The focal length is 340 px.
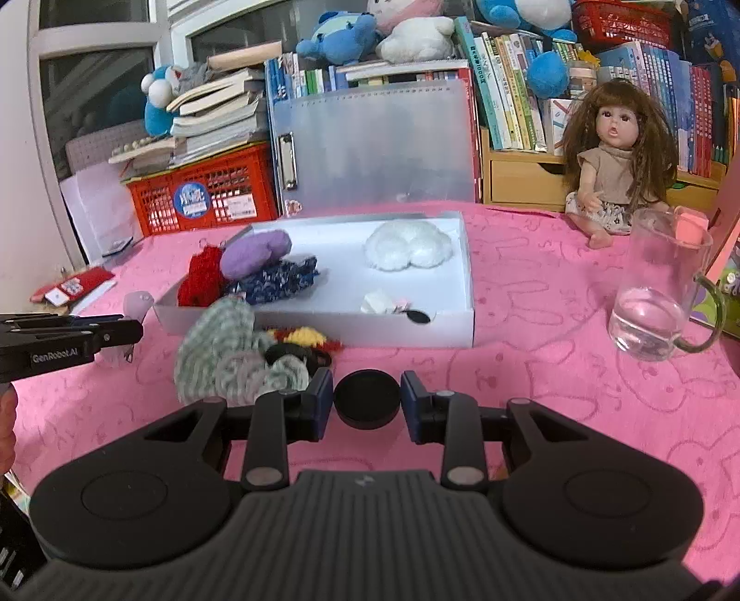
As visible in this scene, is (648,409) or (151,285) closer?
(648,409)

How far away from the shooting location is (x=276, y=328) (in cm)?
27.0

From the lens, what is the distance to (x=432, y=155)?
504 millimetres

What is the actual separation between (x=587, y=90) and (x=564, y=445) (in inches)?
23.05

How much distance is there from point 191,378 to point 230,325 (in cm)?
4.5

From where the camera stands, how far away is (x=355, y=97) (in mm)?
487

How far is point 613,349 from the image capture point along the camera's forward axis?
218mm

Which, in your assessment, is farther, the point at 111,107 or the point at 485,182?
the point at 111,107

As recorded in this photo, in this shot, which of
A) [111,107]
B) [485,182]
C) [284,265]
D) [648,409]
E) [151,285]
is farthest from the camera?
[111,107]

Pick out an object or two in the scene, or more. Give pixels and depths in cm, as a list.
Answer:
- green checked scrunchie (222, 352): 20.5 cm
- black round disc (366, 407): 14.0 cm
- box (393, 328): 24.9 cm
- doll (611, 171): 37.0 cm

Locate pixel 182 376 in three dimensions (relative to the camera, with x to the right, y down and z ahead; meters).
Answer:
(-0.119, 0.052, 0.198)

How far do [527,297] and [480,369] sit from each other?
11.0 centimetres

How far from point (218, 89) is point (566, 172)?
23.85 inches

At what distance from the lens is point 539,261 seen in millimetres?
354

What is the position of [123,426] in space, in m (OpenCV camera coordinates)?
(-0.192, 0.104, 0.207)

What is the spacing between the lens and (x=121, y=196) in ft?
2.05

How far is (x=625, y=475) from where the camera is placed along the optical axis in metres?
0.05

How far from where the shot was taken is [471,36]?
43.1cm
